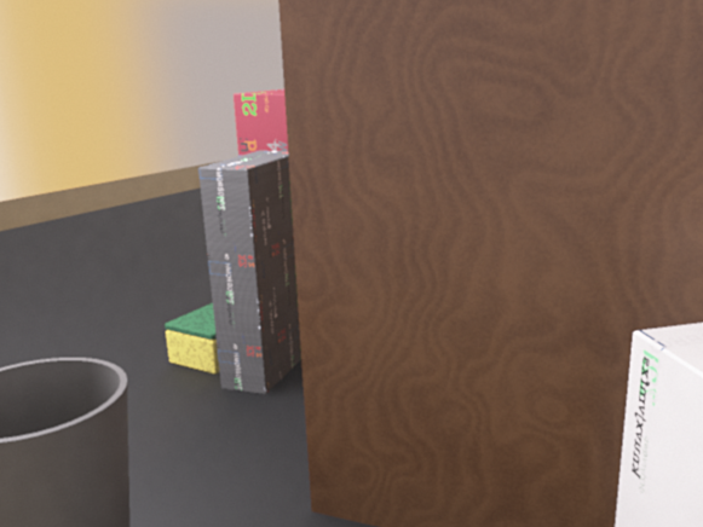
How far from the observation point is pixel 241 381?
1.879 feet

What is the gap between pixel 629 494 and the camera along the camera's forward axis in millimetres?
258

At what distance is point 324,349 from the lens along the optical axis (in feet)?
1.256

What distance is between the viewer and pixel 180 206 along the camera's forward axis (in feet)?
4.289

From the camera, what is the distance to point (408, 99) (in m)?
0.326

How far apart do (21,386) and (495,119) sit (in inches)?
10.48

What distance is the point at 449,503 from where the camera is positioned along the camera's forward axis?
0.378 metres

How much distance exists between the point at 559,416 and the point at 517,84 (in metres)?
0.159

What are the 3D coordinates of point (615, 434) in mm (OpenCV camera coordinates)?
(126, 82, 328)

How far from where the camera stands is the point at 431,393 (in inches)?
14.30

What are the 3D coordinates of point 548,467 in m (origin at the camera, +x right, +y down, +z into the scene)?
(0.099, 0.102, 0.347)

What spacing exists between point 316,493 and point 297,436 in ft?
0.302

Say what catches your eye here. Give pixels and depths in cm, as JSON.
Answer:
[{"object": "box", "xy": [252, 268], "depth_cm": 53.9}, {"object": "cup", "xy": [41, 490], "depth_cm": 30.3}]

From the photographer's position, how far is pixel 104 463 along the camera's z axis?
32.1 centimetres
